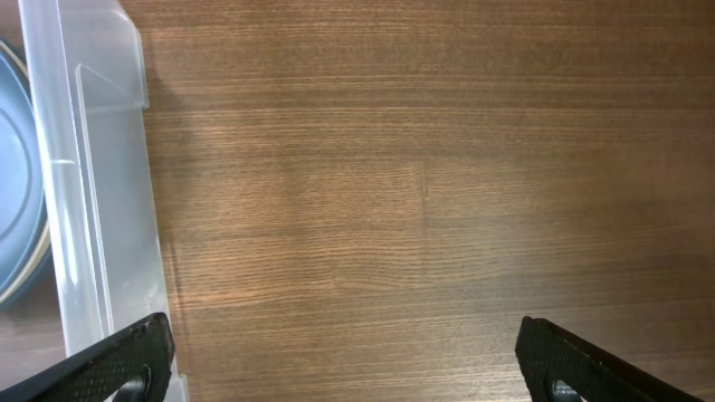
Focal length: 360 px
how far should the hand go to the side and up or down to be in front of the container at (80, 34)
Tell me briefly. You'd go 0.127 meters left and 0.072 meters up.
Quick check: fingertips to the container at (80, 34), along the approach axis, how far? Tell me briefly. About 0.109 meters, forward only.
